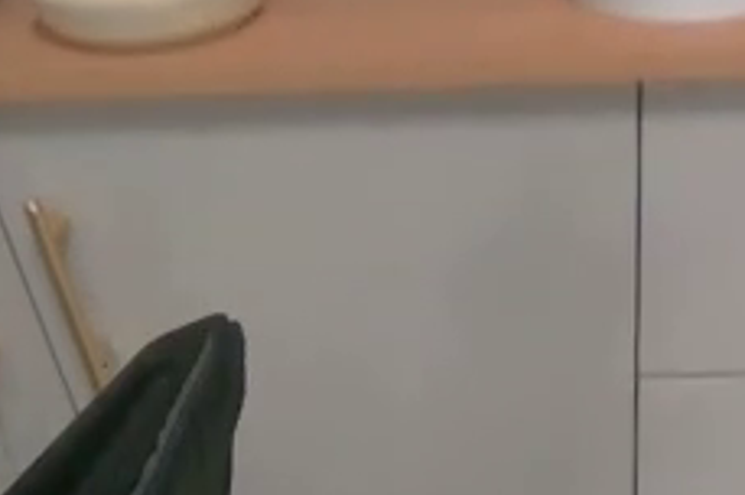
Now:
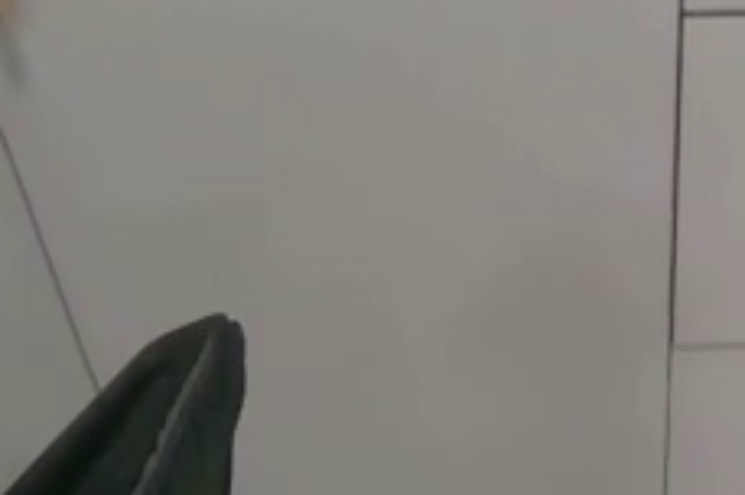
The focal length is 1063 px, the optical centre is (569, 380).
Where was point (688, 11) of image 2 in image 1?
[643, 373]
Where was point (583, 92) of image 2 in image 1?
[561, 430]
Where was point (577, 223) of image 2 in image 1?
out of view
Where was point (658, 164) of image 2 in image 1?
[621, 475]
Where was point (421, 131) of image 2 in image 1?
[433, 456]
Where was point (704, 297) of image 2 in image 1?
out of view
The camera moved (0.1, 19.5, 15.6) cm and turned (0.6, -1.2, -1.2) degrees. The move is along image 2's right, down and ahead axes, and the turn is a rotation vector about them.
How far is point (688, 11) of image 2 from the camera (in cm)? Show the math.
Same point in image 1: (643, 373)
Lens distortion: small
With the camera's turn undone = (643, 373) rotated by (-0.6, 1.2, 1.2) degrees = (665, 386)
Parallax in y = 386 - 11 = 375 px
Pixels from centre = 386 - 380 = 6 px
Depth = (focal length * move down - pixels from centre * move ahead) / parallax = (1063 * 19.5 - 6 * 15.6) / 375 = (20728.5 - 93.6) / 375 = 20634.9 / 375 = 55.0 cm
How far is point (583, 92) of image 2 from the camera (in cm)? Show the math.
Same point in image 1: (561, 430)
Lens distortion: small
With the camera's turn undone = (561, 430) rotated by (-0.6, 1.2, 1.2) degrees = (582, 441)
Parallax in y = 441 - 92 = 349 px
Pixels from centre = 441 - 380 = 61 px
Depth = (focal length * move down - pixels from centre * move ahead) / parallax = (1063 * 19.5 - 61 * 15.6) / 349 = (20728.5 - 951.6) / 349 = 19776.9 / 349 = 56.7 cm
